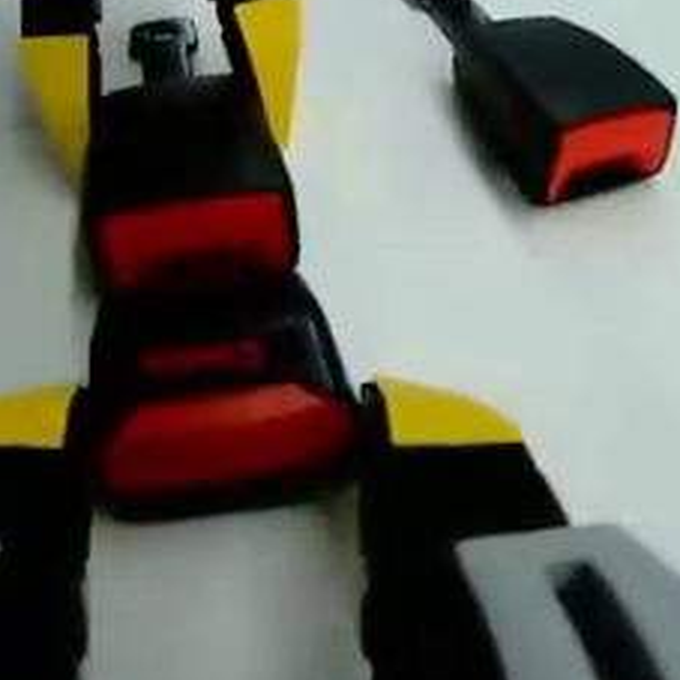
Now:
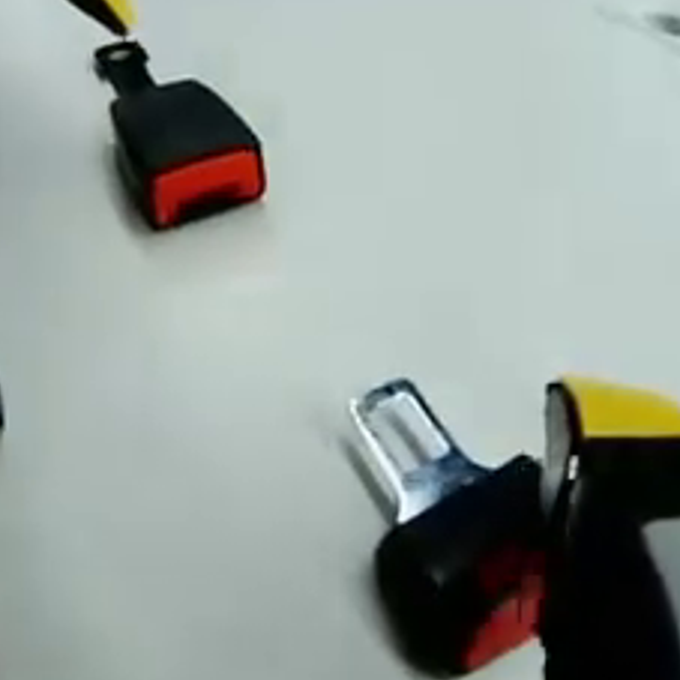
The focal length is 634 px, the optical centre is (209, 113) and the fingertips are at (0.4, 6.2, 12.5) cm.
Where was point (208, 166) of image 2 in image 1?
[617, 126]
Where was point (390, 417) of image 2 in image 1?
out of view
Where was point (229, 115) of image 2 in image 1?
[627, 64]
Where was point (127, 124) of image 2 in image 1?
[509, 66]
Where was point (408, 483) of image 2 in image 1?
out of view
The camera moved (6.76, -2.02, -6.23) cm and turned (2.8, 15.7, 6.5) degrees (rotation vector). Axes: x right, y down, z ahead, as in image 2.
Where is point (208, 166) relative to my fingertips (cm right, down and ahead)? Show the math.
Same point in image 1: (617, 126)
Lens distortion: too large to triangulate
Depth ~ 23.3 cm
Right of the camera = (x - centre x) * depth / focal length = (208 - 209) * 23.3 / 634 = 0.0 cm
Down from the camera = (y - centre y) * depth / focal length = (166 - 113) * 23.3 / 634 = 1.9 cm
Offset = (right, down, depth) - fingertips = (0.0, 1.9, 23.3) - (0.4, 6.2, 12.5) = (-0.4, -4.3, 10.8) cm
Between the fingers? no
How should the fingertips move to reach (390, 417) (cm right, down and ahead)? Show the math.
Same point in image 1: out of view, so can't triangulate
Depth ~ 15.9 cm
Right of the camera ~ 5.1 cm
Down from the camera ~ 8.6 cm
Offset = (right, down, depth) - fingertips = (5.1, 8.6, 15.9) - (0.4, 6.2, 12.5) = (4.7, 2.4, 3.4) cm
Between the fingers? no
